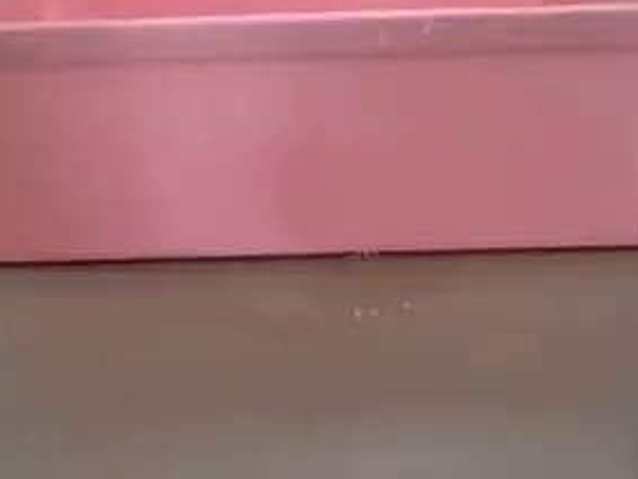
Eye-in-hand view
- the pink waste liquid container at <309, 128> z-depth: 34.8cm
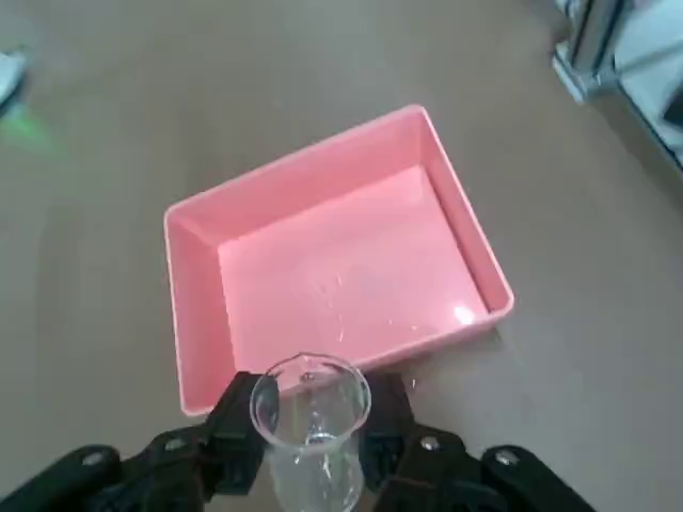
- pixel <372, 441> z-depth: 11.0cm
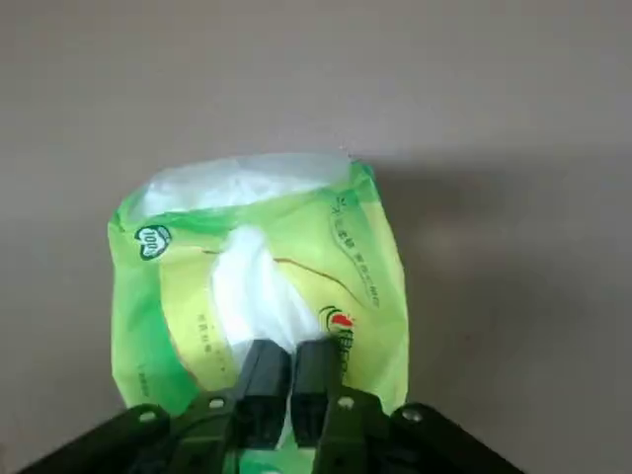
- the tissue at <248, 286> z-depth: 14.4cm
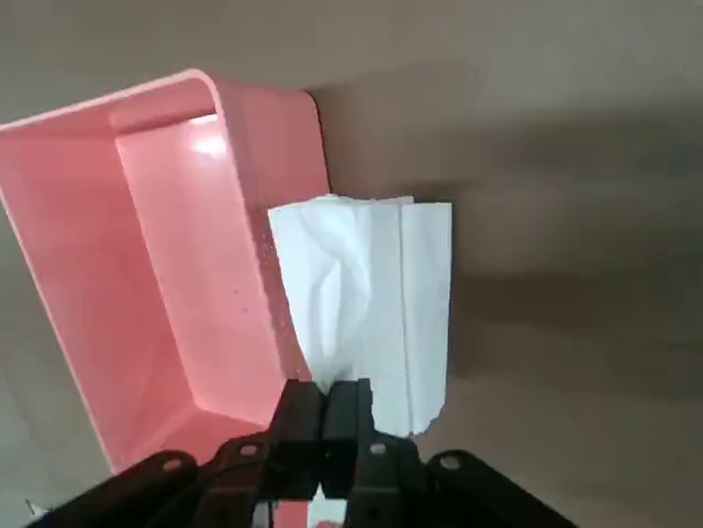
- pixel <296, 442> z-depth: 10.9cm
